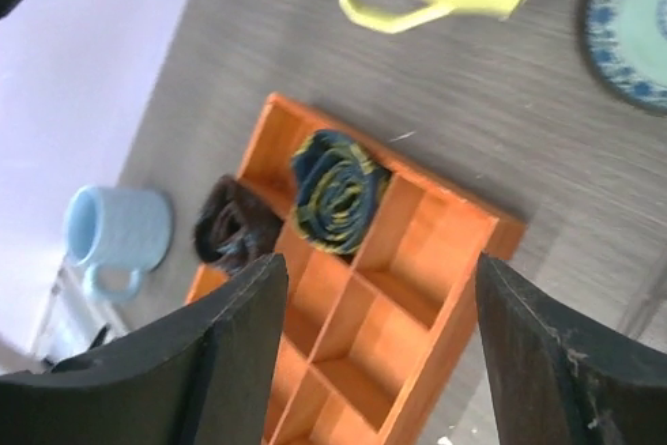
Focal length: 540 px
Question: Moving the light blue cup away from the photo's centre by pushing: which side is the pusher on, left or right?
Answer: Right.

Question: If this photo were printed on thin paper and viewed from the printed side, on which side would the light blue cup be: left or right?
Answer: Left.

